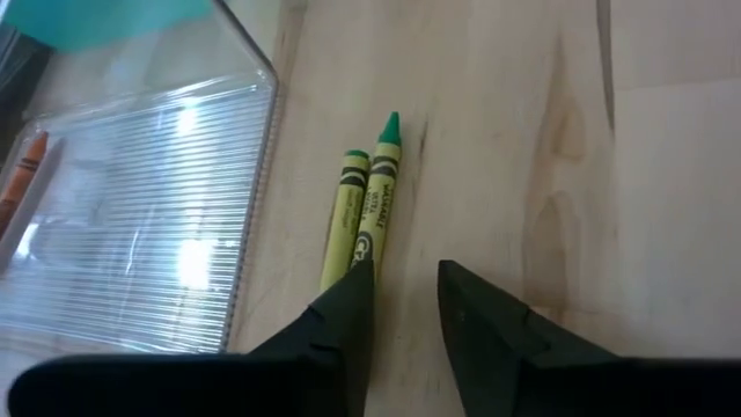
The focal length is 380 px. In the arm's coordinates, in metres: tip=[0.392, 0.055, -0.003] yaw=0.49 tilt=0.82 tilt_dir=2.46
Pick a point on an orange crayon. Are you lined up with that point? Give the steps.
Orange crayon: at (27, 167)
Spot straight below the gripper: (413, 280)
Error right in the image: about -0.241 m
Error up in the image: about 0.089 m
Image right, in the arm's axes = (cos(yaw), sin(yaw)) = (cos(0.49), sin(0.49)) = (0.882, 0.471)
Image up, in the arm's axes = (-sin(yaw), cos(yaw)) = (-0.471, 0.882)
Move = error right * image right + error up * image up = -0.241 * (0.882, 0.471) + 0.089 * (-0.471, 0.882) = (-0.254, -0.035) m
Goal = tip + move = (0.392, 0.055) + (-0.254, -0.035) = (0.138, 0.020) m
Distance to move = sqrt((-0.254)^2 + (-0.035)^2) = 0.256 m
Lined up (within 0.02 m)? 0.256 >= 0.02, so no
